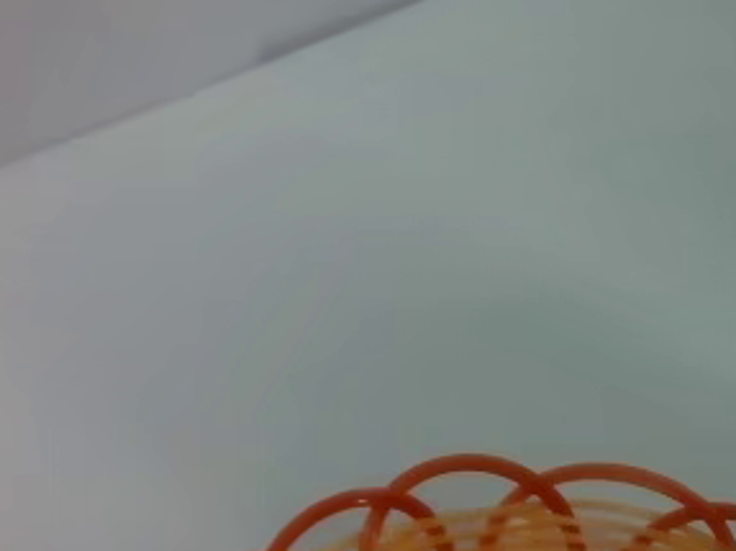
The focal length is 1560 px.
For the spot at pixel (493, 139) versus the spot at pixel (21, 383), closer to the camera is the spot at pixel (21, 383).
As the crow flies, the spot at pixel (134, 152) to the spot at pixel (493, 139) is 12.3 centimetres.
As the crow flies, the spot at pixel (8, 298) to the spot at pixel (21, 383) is 3.6 centimetres.
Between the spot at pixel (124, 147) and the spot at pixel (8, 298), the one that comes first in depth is the spot at pixel (8, 298).
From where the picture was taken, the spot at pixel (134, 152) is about 49.6 centimetres away.
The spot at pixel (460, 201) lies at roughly 50.2 centimetres from the camera.
